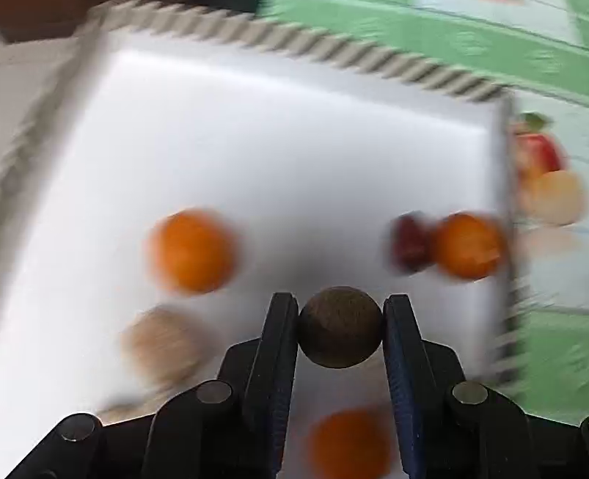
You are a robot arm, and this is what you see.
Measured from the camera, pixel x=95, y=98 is 22 centimeters away.
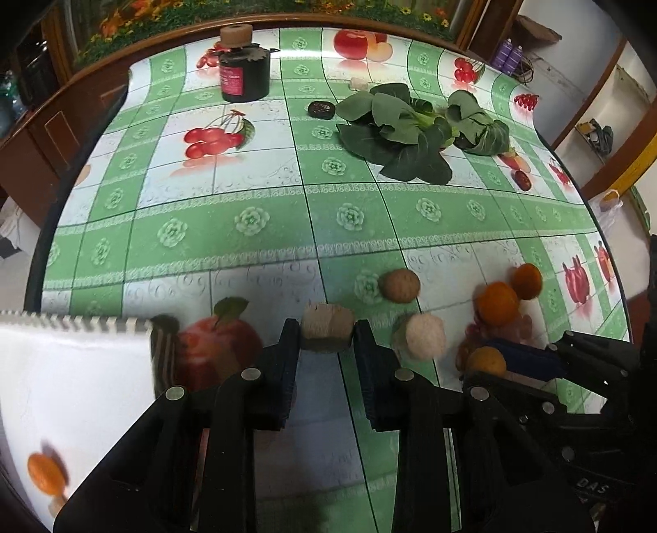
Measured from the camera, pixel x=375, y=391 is 7 centimeters away.
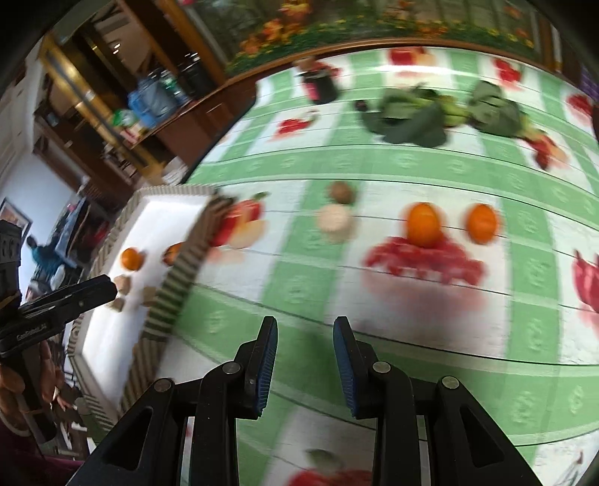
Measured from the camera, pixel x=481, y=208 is 13 centimeters away.
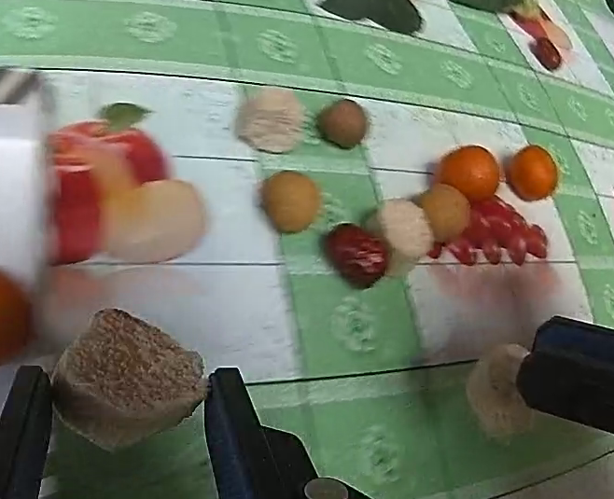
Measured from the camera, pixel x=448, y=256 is 27 centimeters away.
